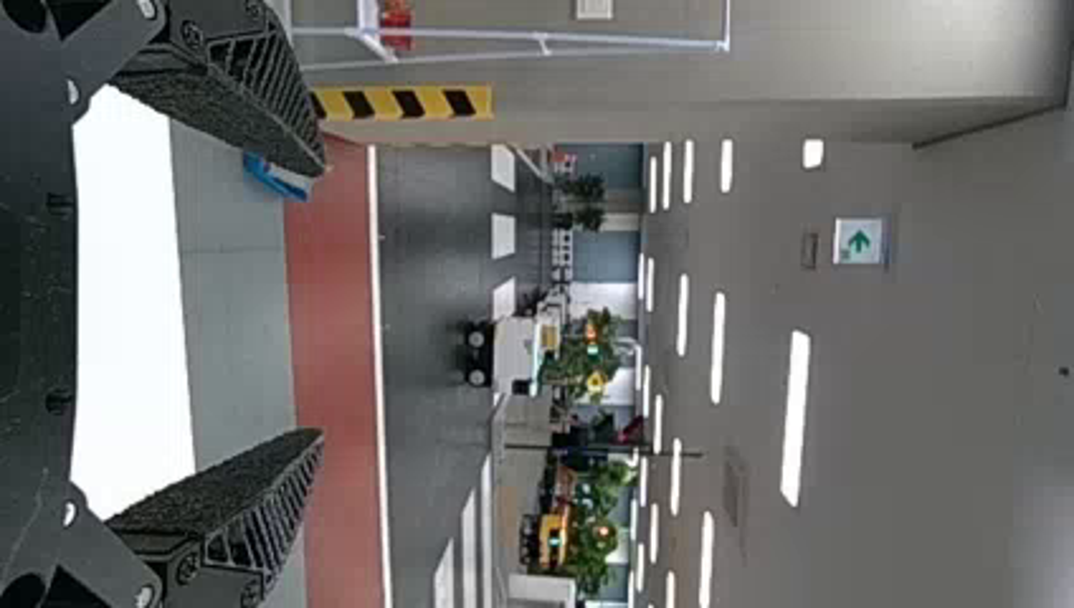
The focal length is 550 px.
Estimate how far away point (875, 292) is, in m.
2.918
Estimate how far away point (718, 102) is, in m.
1.886
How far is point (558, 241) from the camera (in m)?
15.408
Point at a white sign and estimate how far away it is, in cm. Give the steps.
Location: (859, 234)
Edge pixels: (834, 241), (885, 241)
Size in the image = 885 - 834 = 51 px
Actual size ~ 24.3 cm
Distance from the camera = focal length * actual size / size in the image = 550 * 24.3 / 51 = 262.1 cm
